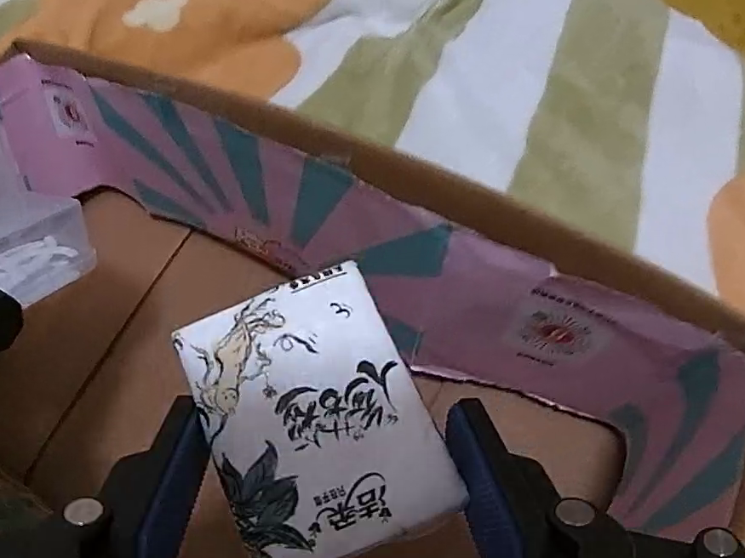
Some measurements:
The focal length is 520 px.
Would a 100 millimeters slot accommodate the white tissue pack at (330, 459) widthwise? Yes or no?
yes

Depth of the white tissue pack at (330, 459) from the viewer? Reply in plain English.
Looks like 99 millimeters.

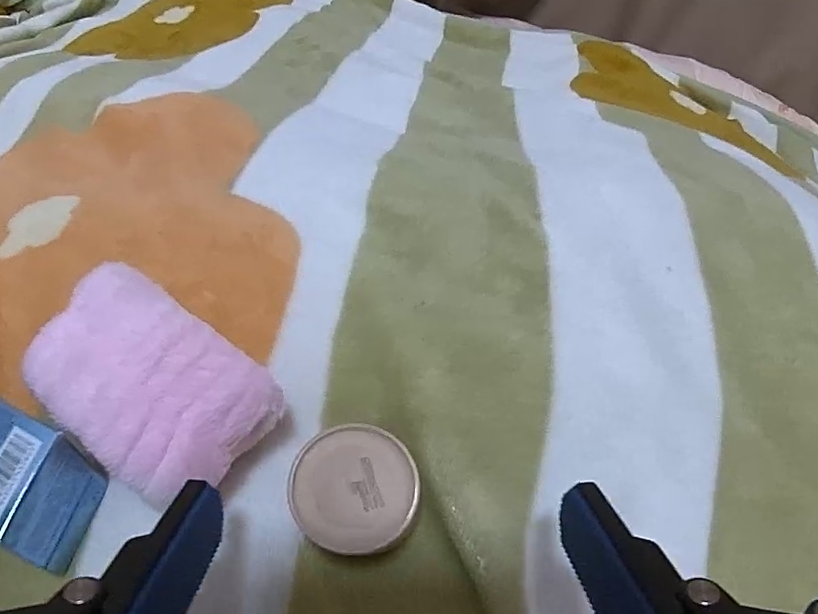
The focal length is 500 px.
Would a 80 millimeters slot accommodate the small round beige container widthwise? Yes or no?
yes

Depth of the blanket at (545, 257) from the viewer? Reply in plain English.
Looks like 174 millimeters.

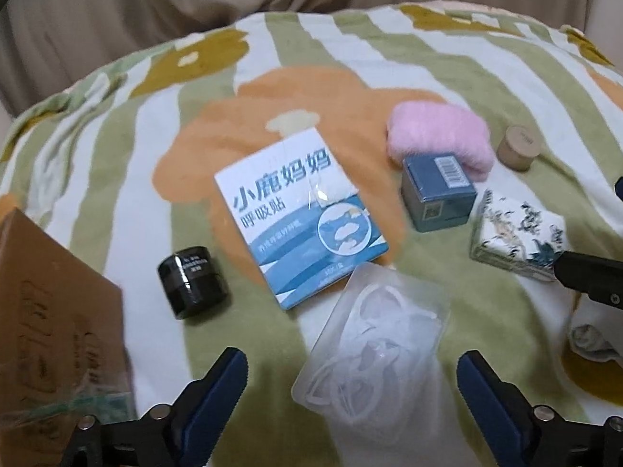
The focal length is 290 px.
Would a 42 millimeters slot accommodate the blue-white box at (306, 226) widthwise? Yes or no?
no

Depth of the small blue box at (439, 193) from the viewer? Reply in plain English.
Looks like 160 millimeters.

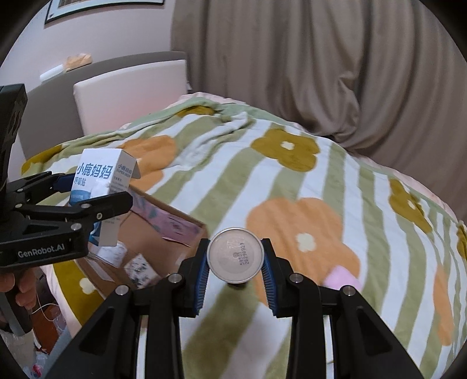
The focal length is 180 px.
Depth of the small round beige container from the viewer? Reply in plain English.
Looks like 104 millimeters.

